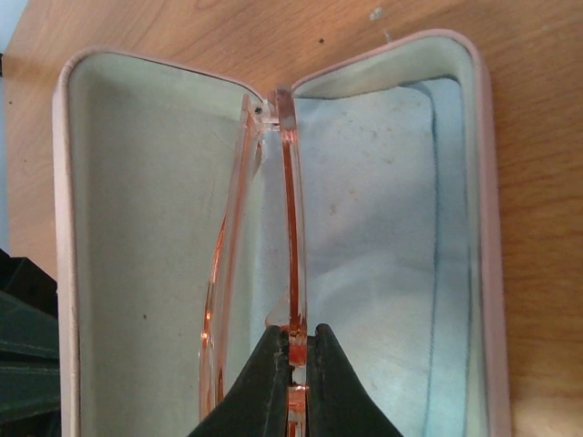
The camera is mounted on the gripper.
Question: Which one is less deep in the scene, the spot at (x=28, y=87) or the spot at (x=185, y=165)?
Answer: The spot at (x=185, y=165).

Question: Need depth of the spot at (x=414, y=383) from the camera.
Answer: Roughly 10.9 centimeters.

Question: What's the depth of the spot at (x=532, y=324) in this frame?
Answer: Roughly 9.2 centimeters.

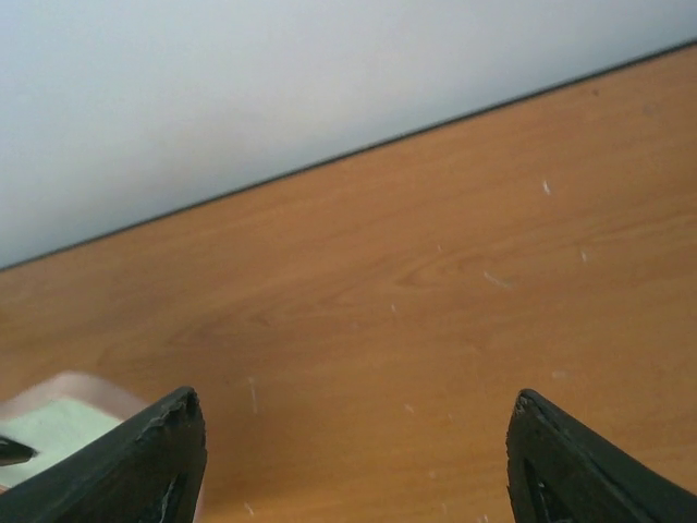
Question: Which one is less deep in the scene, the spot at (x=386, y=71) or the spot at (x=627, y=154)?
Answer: The spot at (x=627, y=154).

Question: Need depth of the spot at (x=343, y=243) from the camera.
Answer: Roughly 42.6 centimeters.

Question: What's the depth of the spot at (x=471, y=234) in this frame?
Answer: Roughly 37.6 centimeters.

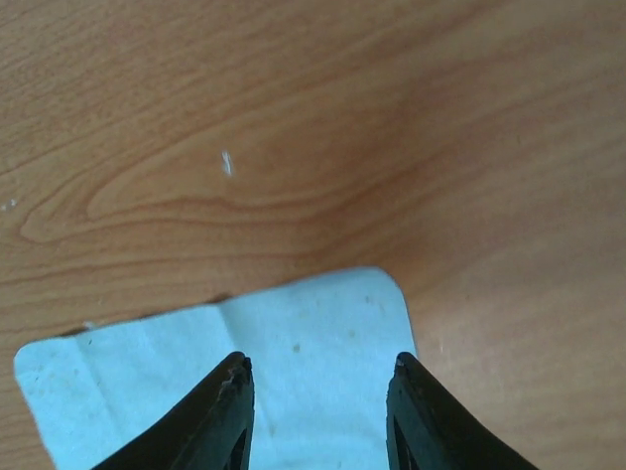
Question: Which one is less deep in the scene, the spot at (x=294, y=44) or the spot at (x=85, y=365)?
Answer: The spot at (x=294, y=44).

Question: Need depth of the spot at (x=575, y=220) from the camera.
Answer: Roughly 10.8 centimeters.

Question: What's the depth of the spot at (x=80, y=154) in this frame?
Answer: Roughly 12.2 centimeters.

